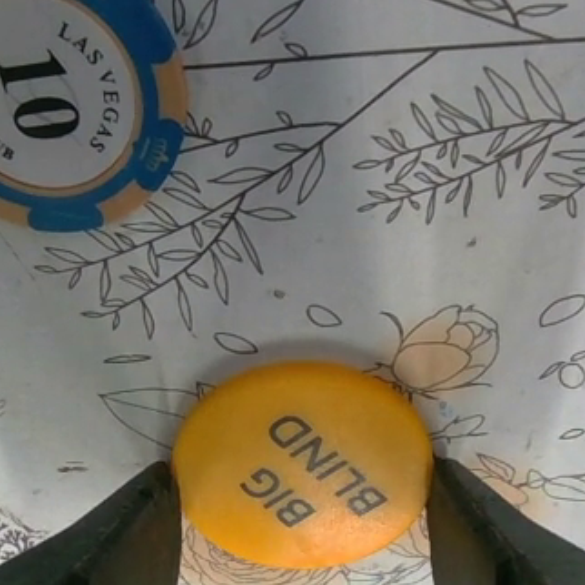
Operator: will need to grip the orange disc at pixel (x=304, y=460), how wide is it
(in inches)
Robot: 1.8 in
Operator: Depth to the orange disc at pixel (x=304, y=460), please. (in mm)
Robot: 140 mm
